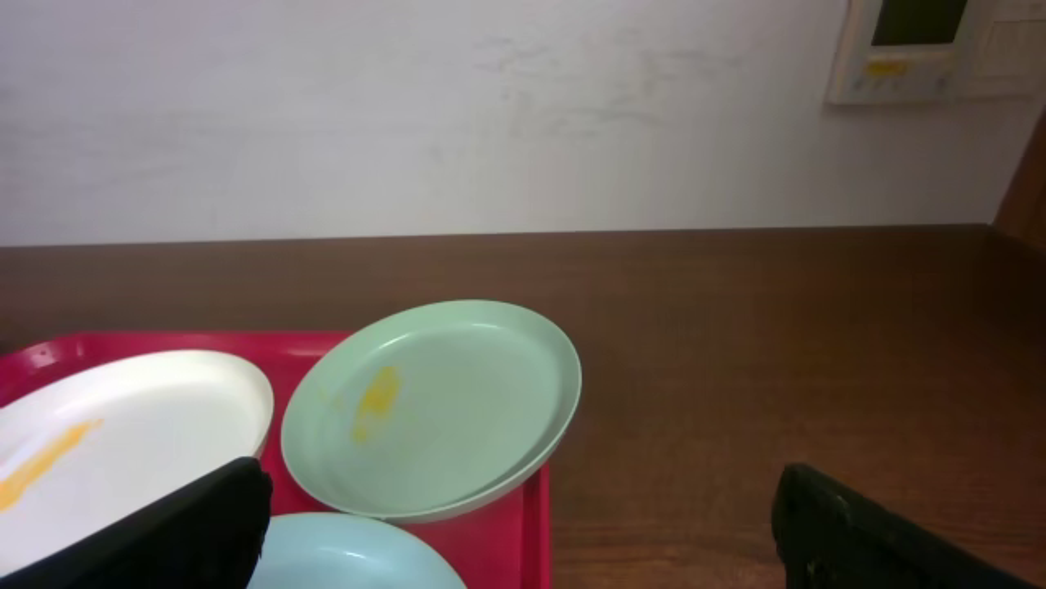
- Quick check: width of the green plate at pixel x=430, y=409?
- 0.184m
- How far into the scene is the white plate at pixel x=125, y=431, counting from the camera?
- 0.346m
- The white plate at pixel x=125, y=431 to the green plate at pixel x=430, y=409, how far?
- 0.202m
